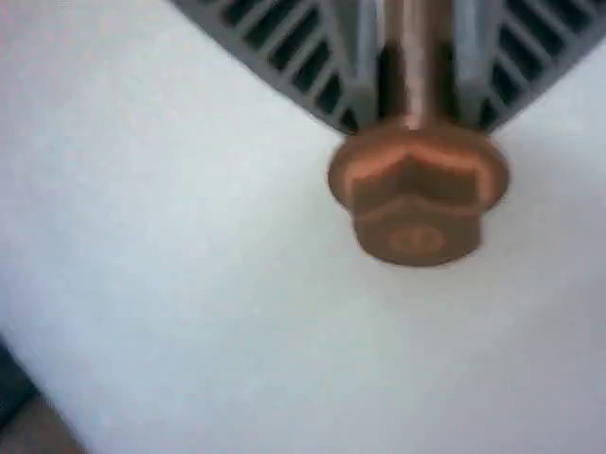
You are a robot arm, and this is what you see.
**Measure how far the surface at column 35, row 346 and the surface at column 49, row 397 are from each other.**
2.2 cm

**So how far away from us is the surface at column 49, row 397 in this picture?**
15.6 cm

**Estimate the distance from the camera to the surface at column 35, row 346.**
14.8 cm

